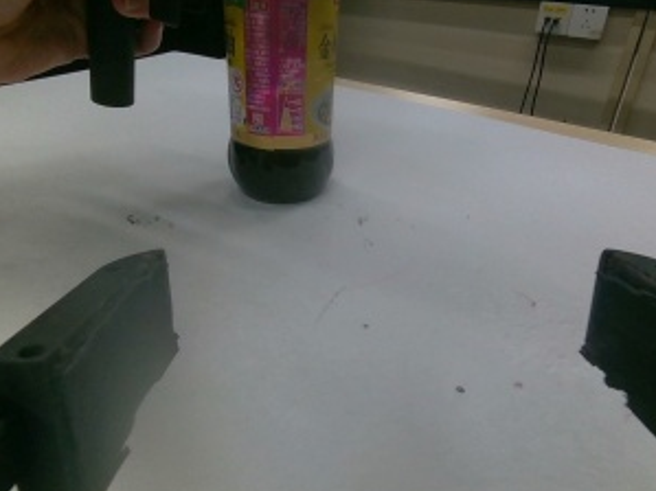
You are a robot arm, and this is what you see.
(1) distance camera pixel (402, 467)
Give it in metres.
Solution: About 0.149 meters
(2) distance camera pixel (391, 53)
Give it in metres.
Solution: About 1.611 meters
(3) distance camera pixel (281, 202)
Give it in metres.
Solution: About 0.290 meters
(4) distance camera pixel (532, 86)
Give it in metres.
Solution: About 1.419 meters
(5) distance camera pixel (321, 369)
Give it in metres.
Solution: About 0.182 meters
